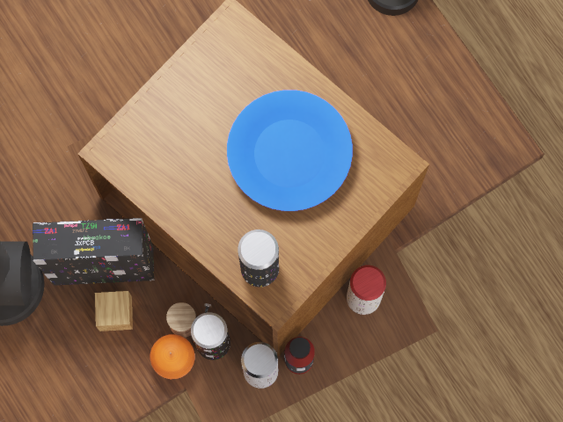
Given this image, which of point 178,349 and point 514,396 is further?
point 514,396

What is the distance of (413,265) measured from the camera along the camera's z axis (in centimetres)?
319.7

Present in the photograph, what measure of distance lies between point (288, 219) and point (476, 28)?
1.387m

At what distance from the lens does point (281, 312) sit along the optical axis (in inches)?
80.30

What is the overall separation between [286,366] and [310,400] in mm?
872

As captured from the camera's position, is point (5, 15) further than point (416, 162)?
Yes

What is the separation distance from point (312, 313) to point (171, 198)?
30.9cm

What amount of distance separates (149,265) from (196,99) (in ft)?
0.907

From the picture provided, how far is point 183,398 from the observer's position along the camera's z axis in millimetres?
3133

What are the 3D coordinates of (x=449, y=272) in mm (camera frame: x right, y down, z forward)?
(362, 133, 3193)

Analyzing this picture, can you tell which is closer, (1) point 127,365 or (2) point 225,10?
(2) point 225,10

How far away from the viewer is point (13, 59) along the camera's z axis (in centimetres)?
239.5

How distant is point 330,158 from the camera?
6.830ft

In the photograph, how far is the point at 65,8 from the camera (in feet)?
7.921

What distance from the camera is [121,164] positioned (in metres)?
2.089

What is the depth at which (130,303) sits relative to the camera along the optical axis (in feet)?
7.475

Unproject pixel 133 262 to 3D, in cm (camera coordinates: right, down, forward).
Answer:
(-21.6, 7.5, 216.6)
